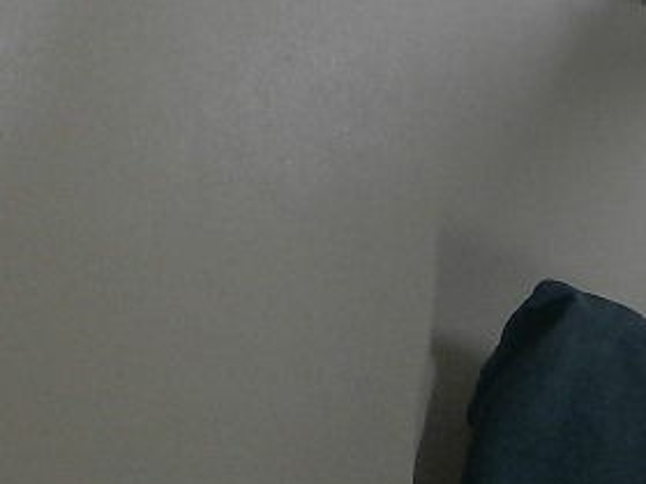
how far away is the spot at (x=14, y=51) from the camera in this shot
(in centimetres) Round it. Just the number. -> 36
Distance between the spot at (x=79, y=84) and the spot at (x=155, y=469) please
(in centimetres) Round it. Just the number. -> 13
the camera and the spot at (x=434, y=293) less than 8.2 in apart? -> no
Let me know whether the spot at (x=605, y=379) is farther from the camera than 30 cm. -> yes
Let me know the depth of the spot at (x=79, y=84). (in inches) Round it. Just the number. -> 15
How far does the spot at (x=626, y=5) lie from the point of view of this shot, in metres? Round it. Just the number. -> 0.52
